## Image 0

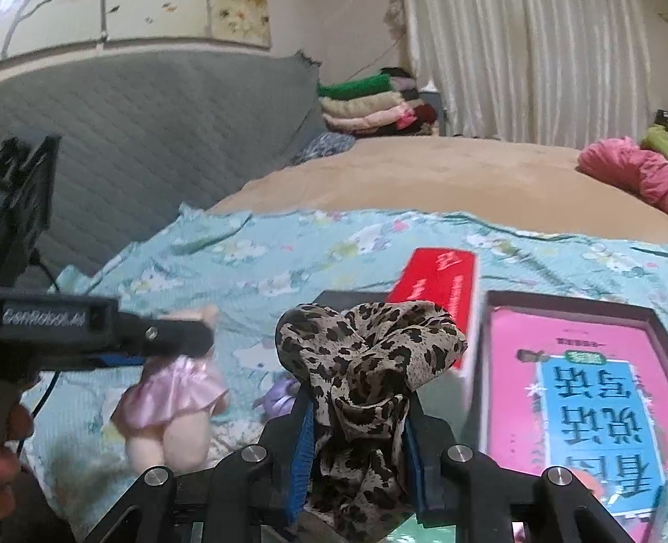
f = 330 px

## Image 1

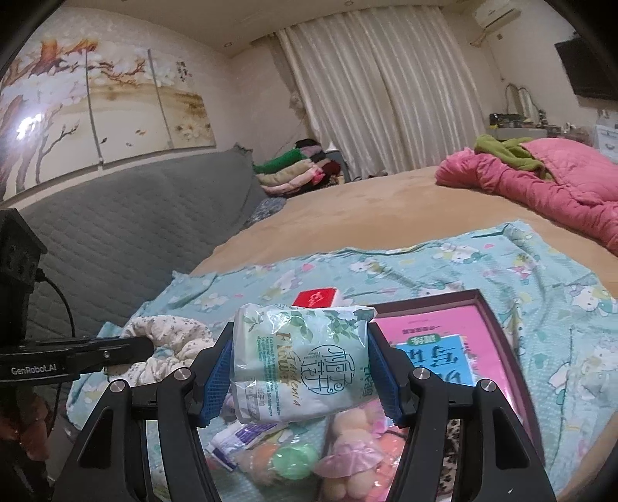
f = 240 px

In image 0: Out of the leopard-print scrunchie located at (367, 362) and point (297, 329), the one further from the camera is point (297, 329).
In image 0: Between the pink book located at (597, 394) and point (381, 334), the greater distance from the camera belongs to the pink book located at (597, 394).
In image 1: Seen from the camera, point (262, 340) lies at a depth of 98 mm.
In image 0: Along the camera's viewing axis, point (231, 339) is 376 mm out.
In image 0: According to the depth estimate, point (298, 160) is 1409 mm from the camera.
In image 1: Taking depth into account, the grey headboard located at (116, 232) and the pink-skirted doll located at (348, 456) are 966 mm apart.
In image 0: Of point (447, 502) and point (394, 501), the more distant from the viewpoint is point (394, 501).
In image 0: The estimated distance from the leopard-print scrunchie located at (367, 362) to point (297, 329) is 33 mm.
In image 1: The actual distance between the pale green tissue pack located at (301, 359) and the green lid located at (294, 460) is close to 161 mm.
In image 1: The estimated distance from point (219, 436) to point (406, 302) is 337 mm.
